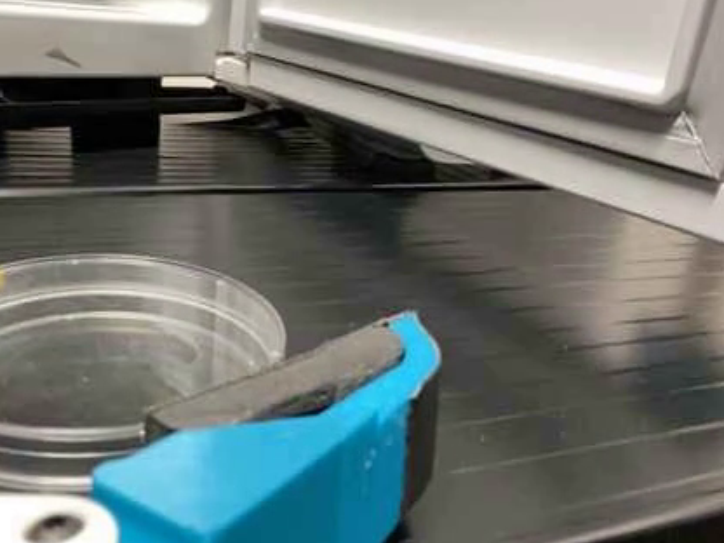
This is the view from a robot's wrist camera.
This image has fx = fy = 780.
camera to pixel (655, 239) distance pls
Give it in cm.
Close to 41.3 cm.
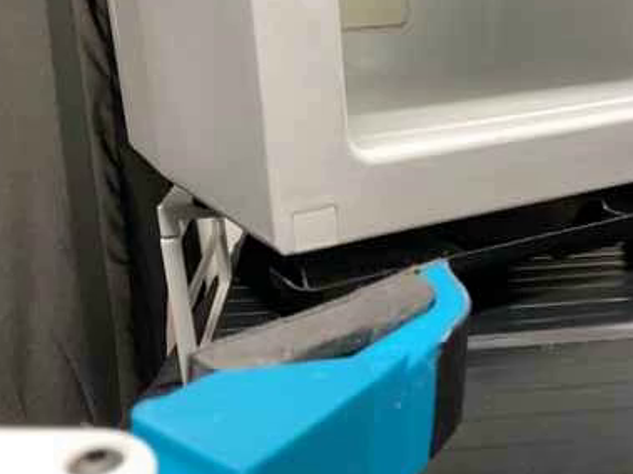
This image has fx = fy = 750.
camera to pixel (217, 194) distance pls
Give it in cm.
Close to 36.4 cm.
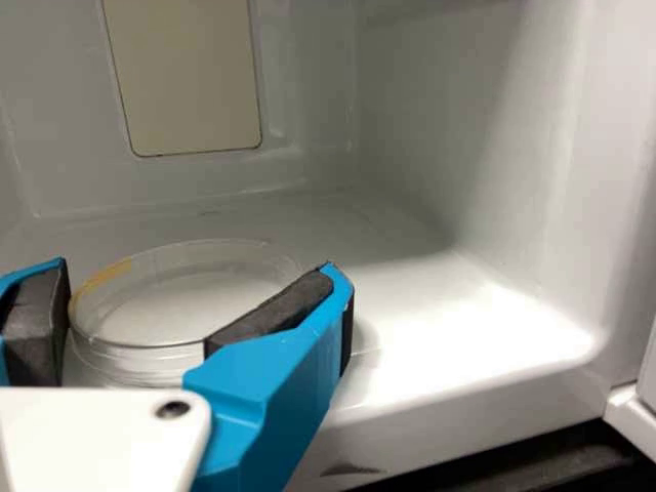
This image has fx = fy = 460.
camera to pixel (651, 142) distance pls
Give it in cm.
Close to 13.9 cm.
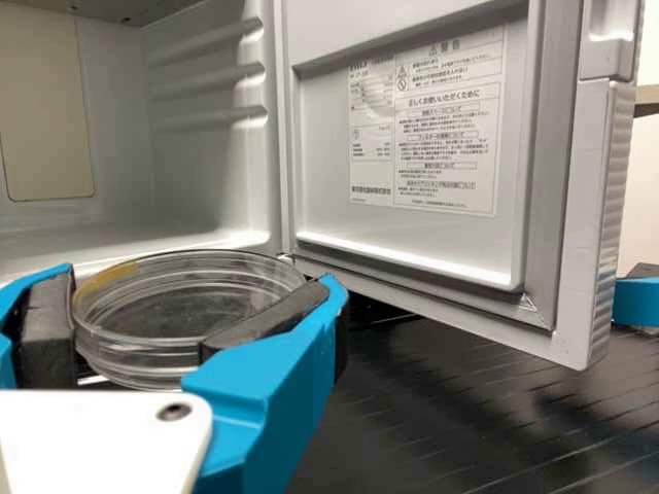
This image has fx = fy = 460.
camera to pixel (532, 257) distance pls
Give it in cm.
Close to 27.8 cm.
